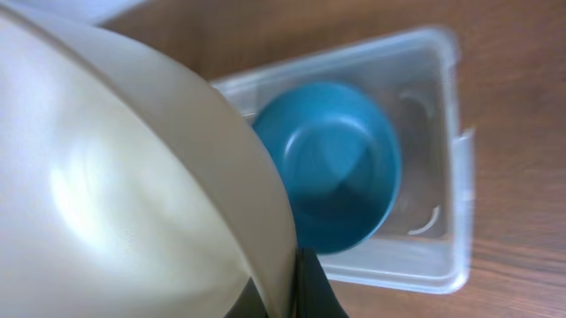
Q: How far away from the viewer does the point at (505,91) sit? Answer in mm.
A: ~255 mm
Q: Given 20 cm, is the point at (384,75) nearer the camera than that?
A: no
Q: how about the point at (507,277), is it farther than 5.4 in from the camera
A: yes
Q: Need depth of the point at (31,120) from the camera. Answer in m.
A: ~0.121 m
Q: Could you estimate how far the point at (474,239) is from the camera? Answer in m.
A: ~0.266 m
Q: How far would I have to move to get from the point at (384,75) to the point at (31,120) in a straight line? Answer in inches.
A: ~11.8 in
